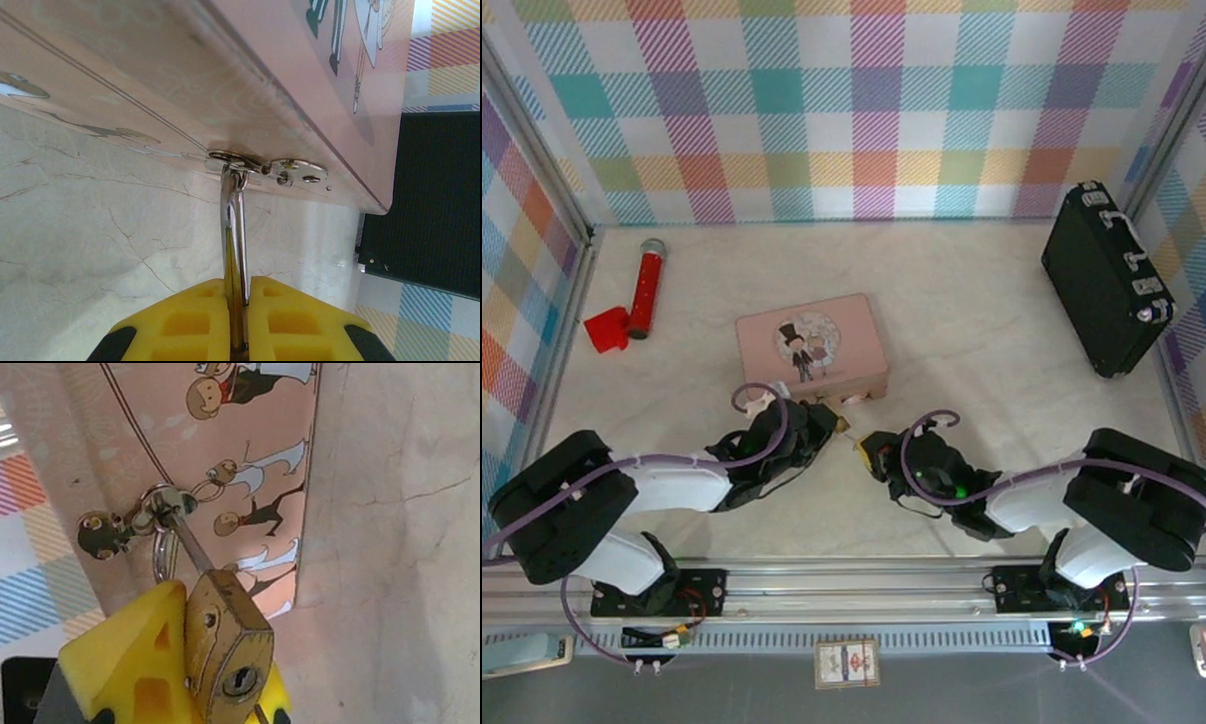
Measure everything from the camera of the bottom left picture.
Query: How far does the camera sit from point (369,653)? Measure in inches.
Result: 8 in
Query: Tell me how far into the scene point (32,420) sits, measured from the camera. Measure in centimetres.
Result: 13 cm
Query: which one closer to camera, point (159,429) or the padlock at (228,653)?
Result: the padlock at (228,653)
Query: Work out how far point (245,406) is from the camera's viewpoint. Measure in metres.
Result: 0.16 m
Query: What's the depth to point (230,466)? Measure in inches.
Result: 7 in
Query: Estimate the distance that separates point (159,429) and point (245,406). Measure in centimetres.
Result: 3 cm
